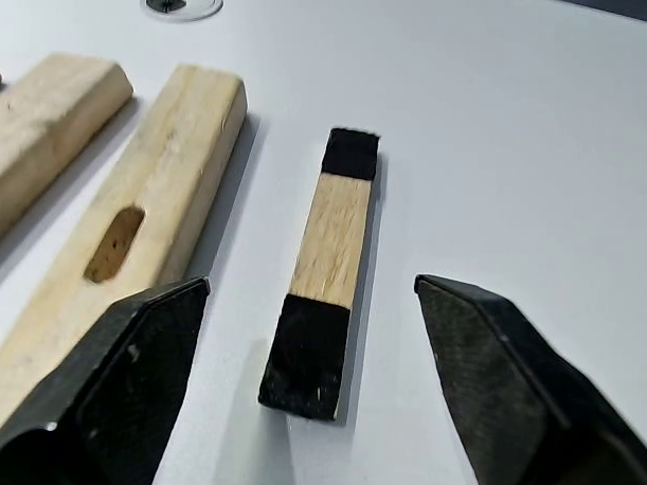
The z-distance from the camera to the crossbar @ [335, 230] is 13.1 cm.
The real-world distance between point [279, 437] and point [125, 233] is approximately 8.9 cm.
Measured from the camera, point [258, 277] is 13.0 cm away.
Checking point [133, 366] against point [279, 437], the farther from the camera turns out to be point [279, 437].
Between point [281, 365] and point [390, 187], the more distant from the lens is point [390, 187].
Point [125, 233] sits 11.5 cm from the camera.
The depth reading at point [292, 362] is 10.2 cm.
